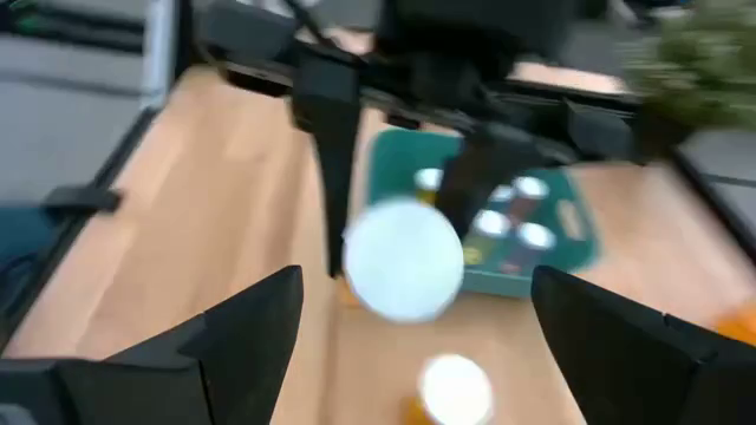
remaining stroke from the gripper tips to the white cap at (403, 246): 3.3 centimetres
